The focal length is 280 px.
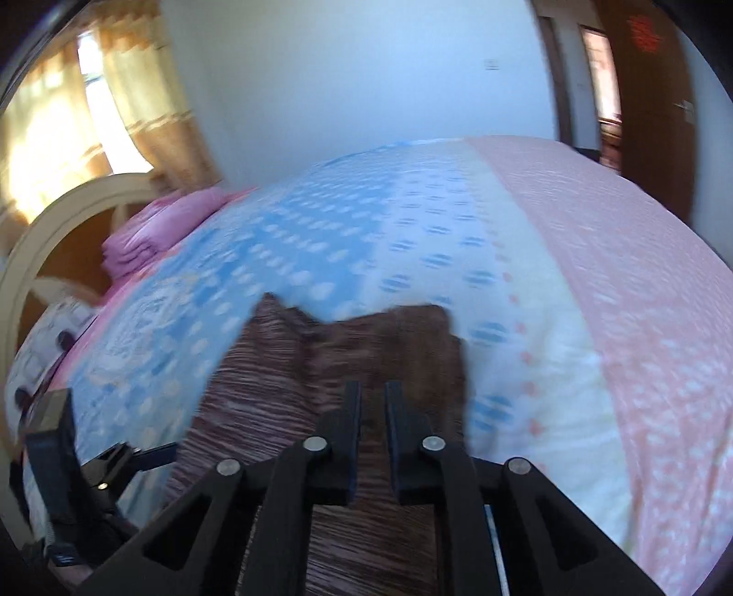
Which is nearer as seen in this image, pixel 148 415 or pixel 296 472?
pixel 296 472

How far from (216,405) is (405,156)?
0.871m

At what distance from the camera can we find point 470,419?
0.166 m

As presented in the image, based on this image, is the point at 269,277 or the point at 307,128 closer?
the point at 269,277

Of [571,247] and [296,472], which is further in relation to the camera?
[571,247]

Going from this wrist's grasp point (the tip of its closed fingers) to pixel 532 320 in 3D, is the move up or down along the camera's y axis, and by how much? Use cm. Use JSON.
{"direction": "up", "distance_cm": 3.3}

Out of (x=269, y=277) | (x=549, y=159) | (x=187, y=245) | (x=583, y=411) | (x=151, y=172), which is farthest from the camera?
(x=151, y=172)

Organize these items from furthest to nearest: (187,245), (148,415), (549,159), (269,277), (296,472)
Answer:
(187,245), (549,159), (269,277), (148,415), (296,472)

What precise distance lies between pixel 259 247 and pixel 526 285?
0.462 m

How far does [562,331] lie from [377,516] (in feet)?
0.633

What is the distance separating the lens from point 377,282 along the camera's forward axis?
0.299 m

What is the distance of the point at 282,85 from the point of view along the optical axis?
150.4cm

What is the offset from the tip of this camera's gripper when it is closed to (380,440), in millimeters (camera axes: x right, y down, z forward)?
(5, 38, 27)

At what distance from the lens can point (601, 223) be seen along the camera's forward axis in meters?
0.282

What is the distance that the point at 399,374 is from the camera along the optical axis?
0.608ft

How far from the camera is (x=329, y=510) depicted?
5.21 inches

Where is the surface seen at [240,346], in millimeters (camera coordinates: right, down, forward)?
(-108, 26, 219)

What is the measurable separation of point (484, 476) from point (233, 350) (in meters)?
0.211

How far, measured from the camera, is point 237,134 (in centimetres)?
180.0

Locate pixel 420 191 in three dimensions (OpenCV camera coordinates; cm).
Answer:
(9.6, -23.3, 48.6)

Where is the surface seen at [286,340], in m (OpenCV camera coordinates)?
(-0.067, 0.020, 0.220)

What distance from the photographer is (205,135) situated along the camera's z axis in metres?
1.449

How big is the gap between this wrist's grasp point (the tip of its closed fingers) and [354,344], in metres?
0.083

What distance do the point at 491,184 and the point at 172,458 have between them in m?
0.618

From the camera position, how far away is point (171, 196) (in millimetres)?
1107

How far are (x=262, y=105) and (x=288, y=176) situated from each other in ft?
4.072

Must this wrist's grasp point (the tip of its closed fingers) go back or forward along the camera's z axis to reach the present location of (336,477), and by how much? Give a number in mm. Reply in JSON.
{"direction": "back", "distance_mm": 64}
